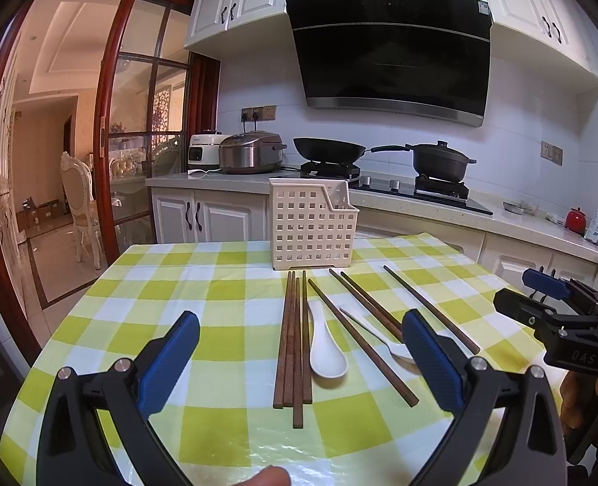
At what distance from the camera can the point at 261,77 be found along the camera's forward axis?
4.247 feet

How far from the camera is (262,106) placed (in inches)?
53.14

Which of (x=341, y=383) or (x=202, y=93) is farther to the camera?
(x=202, y=93)

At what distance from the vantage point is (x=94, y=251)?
1.574 metres

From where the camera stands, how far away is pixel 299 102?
1258 mm

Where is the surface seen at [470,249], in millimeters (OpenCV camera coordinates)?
(519, 19, 609)

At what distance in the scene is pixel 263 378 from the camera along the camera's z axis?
0.673ft

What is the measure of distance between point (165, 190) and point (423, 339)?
128.0cm

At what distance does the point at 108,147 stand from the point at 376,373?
149.3cm

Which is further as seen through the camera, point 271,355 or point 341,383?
point 271,355

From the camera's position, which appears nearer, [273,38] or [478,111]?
[478,111]

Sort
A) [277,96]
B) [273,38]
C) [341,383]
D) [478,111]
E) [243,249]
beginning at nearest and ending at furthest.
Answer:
[341,383] → [243,249] → [478,111] → [273,38] → [277,96]

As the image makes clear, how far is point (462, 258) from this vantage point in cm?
49.6

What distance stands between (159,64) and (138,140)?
0.541 metres

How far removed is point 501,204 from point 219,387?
1370 millimetres

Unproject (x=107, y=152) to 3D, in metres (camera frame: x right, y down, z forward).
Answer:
(-1.021, -0.484, 0.936)

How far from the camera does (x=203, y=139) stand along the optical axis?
48.53 inches

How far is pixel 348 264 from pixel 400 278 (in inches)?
3.89

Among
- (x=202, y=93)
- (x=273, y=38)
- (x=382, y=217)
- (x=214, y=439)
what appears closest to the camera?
(x=214, y=439)

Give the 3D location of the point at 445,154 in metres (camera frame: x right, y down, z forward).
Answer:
(0.519, -0.318, 0.714)

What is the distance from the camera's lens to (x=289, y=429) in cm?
15.4

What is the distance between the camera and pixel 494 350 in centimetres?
21.6

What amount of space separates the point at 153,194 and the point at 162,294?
42.21 inches
